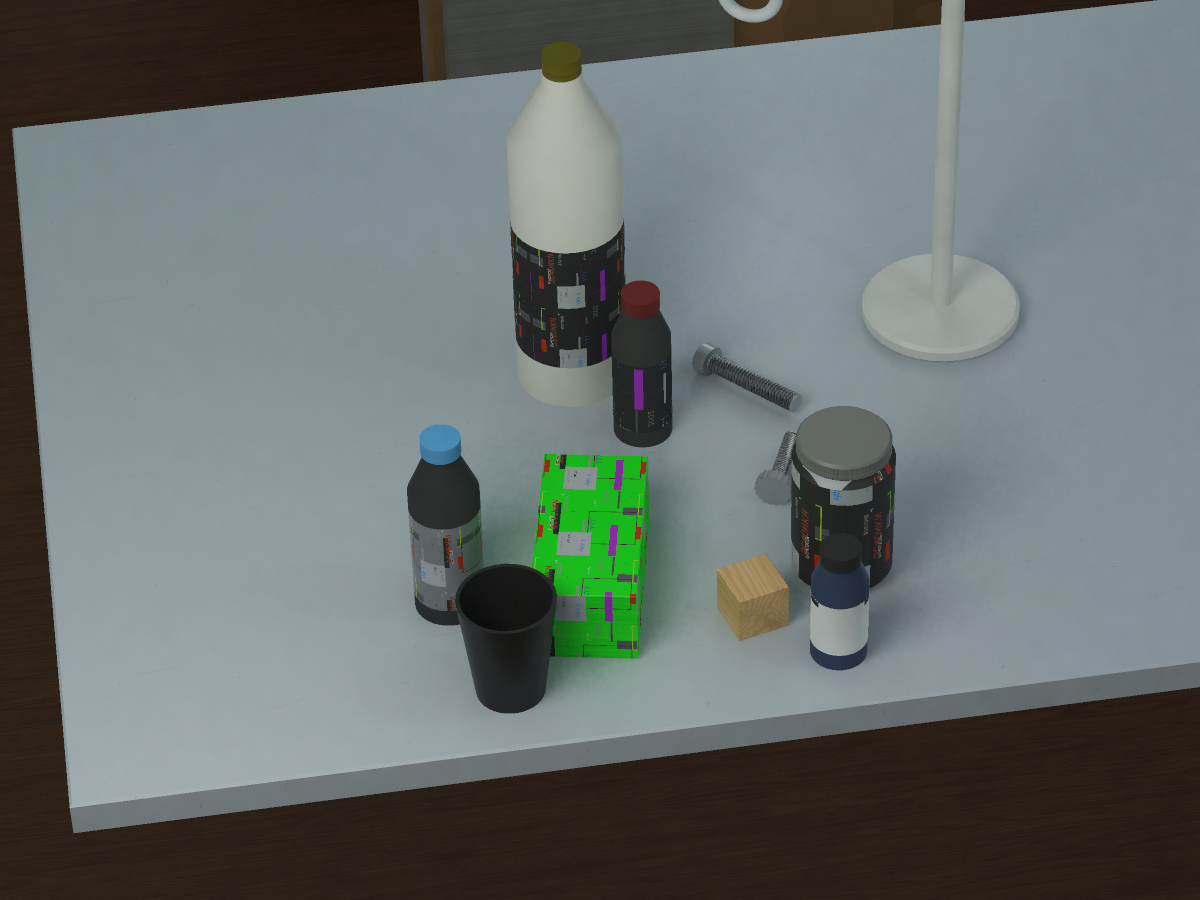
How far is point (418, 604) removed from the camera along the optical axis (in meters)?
3.05

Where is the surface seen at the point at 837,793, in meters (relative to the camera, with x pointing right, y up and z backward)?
(0.241, -0.348, -4.146)

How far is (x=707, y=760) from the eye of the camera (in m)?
4.18

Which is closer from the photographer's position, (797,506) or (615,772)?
(797,506)

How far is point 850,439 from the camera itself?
118.07 inches

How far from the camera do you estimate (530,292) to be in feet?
10.40

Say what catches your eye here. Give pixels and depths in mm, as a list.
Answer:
- box [594, 551]: 3011 mm

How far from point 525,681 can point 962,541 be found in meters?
0.38

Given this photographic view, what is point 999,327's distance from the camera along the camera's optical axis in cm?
327.2

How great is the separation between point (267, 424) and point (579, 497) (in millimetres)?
303

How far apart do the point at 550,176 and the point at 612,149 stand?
0.05 meters

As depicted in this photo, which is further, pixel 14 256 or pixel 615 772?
pixel 14 256

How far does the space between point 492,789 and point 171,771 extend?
1.24 m

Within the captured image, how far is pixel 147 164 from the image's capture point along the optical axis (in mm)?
3481

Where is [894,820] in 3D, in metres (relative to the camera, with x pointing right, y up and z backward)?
(0.296, -0.373, -4.116)

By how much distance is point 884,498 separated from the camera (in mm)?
3010

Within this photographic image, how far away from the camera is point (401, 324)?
10.871 feet

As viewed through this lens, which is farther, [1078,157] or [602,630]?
[1078,157]
